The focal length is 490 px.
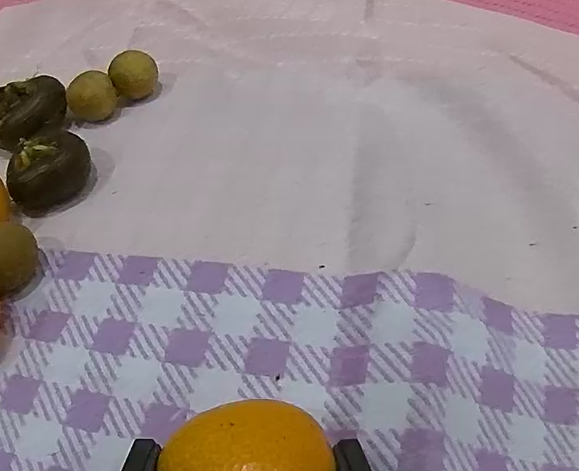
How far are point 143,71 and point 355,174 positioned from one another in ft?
0.368

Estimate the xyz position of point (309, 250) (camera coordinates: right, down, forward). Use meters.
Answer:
(0.007, 0.005, 0.171)

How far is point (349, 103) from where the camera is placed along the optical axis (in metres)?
0.222

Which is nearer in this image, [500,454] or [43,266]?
[500,454]

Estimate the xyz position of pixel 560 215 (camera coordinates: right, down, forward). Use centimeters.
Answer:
(11.1, -1.3, 18.1)

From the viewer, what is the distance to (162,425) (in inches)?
5.25

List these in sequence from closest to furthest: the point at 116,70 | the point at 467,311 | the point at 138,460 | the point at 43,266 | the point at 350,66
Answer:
1. the point at 138,460
2. the point at 467,311
3. the point at 43,266
4. the point at 116,70
5. the point at 350,66

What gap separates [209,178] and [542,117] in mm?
165

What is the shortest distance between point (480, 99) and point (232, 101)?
0.120 meters

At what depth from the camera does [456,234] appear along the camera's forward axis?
0.174m

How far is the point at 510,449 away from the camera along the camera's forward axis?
0.126 metres

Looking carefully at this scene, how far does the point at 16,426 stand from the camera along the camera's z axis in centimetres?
13.1

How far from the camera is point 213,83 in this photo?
23.6 cm

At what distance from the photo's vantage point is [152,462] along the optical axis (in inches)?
3.84

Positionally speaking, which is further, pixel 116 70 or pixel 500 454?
pixel 116 70

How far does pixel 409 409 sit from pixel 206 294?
7.5cm

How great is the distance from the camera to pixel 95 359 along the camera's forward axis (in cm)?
14.6

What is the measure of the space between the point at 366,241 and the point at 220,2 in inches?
8.24

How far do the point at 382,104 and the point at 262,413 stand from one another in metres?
0.163

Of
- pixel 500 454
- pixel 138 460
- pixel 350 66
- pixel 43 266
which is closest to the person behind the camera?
pixel 138 460

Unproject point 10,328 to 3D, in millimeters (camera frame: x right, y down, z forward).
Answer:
(-99, 30, 153)

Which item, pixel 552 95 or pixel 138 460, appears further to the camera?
pixel 552 95

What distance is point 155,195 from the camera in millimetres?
190
